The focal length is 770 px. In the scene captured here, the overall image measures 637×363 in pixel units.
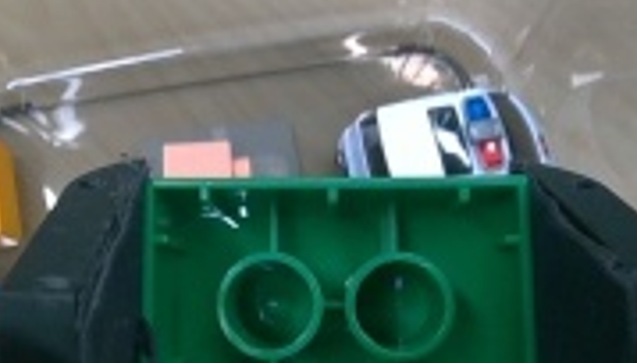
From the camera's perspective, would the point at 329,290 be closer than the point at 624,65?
Yes

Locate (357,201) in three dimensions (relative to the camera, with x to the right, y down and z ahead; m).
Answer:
(0.004, 0.002, 0.093)

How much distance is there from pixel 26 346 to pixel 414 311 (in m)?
0.04

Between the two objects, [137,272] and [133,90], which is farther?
[133,90]

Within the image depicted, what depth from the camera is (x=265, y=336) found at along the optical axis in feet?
0.30

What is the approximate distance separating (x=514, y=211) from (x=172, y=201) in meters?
0.04

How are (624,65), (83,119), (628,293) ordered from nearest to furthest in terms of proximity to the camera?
(628,293) → (624,65) → (83,119)

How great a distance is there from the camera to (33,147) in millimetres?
253

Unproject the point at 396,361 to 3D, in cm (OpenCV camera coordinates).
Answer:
(0.8, 2.0, 8.6)

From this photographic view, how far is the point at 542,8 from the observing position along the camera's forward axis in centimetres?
24.0

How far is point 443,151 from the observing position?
0.702ft

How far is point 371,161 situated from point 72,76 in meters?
0.11

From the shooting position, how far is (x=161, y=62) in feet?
0.87

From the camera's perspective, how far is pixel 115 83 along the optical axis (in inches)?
10.31

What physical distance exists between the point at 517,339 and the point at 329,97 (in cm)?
18.0

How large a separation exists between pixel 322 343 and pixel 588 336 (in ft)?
0.09

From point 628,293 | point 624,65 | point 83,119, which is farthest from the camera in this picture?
point 83,119

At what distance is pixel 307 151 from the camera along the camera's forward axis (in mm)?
257

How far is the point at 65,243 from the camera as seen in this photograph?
77mm

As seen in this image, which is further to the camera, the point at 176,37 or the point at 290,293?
the point at 176,37

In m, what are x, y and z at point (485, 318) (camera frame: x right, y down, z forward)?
(0.019, 0.016, 0.091)

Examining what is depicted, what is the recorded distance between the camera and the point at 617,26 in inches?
8.24
